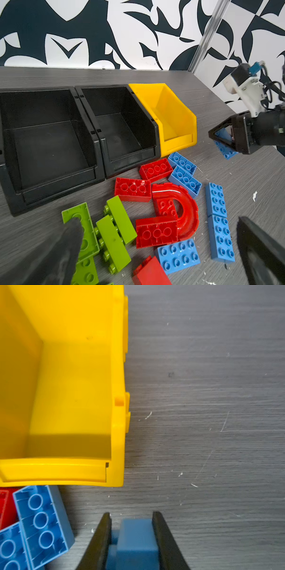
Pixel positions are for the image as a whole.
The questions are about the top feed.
Q: what is distance of the yellow bin @ (172, 116) to the camera
Roughly is fine.
A: About 17 inches
Q: What's the range from the camera to the lime green legos @ (113, 234)? Roughly is fine.
A: About 9 inches
Q: What's the camera depth reading for the spot at (263, 50)? Roughly is fine.
A: About 22 inches
Q: Camera-wise, the spot at (14, 64) or the spot at (167, 151), which is closer?
A: The spot at (167, 151)
Q: does the spot at (18, 160) sit closer to the lens than the spot at (10, 201) does
A: No
Q: What is the distance between the camera and the spot at (181, 196)? Roughly is fine.
A: About 12 inches
Q: What depth does the camera see the spot at (162, 198) at? Roughly is fine.
A: About 12 inches
